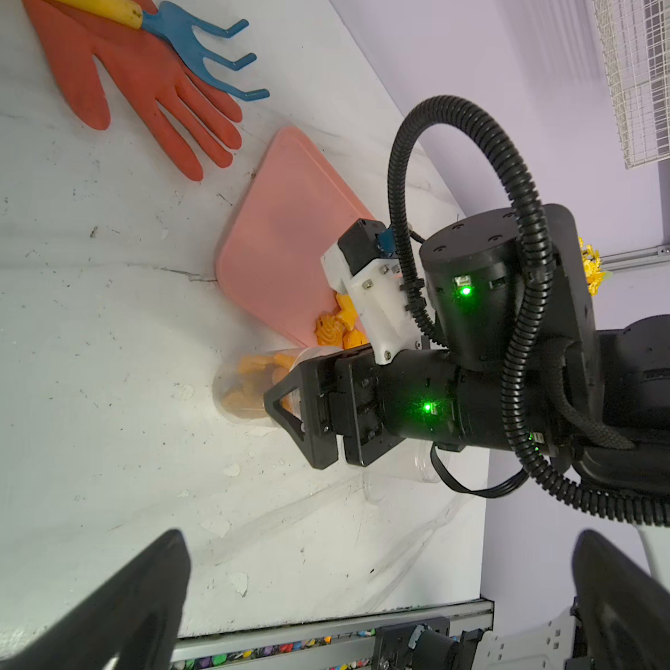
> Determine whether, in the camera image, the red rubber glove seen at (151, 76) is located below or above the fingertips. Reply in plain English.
The red rubber glove seen at (151, 76) appears above the fingertips in the camera image.
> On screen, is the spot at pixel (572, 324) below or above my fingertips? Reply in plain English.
In the image, the spot at pixel (572, 324) is above the fingertips.
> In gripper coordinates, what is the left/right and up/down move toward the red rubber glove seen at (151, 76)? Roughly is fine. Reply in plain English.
Shift 19 cm to the left and 12 cm up.
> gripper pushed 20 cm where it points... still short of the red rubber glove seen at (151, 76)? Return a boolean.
true
